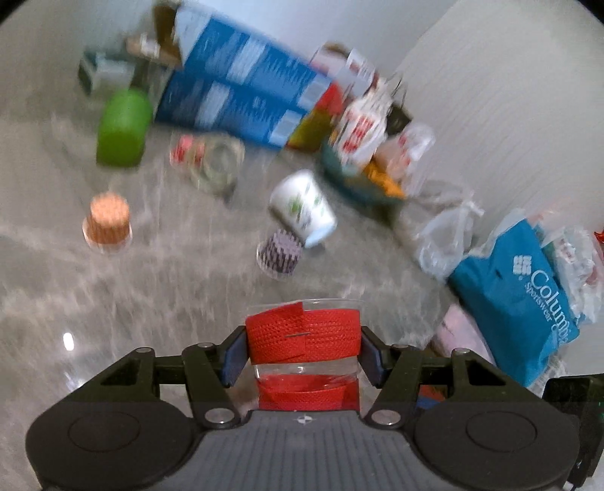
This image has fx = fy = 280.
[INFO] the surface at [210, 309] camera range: 9 inches
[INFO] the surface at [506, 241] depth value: 23 inches
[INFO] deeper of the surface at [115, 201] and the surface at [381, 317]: The surface at [381, 317]
